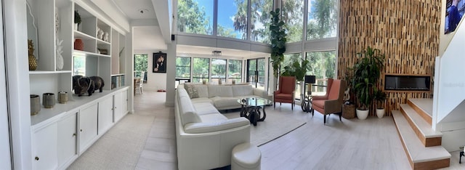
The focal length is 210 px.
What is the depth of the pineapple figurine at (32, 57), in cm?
205.3
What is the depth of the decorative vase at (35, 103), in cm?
198.4
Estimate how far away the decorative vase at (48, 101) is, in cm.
226.8
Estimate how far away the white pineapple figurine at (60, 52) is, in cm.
252.1
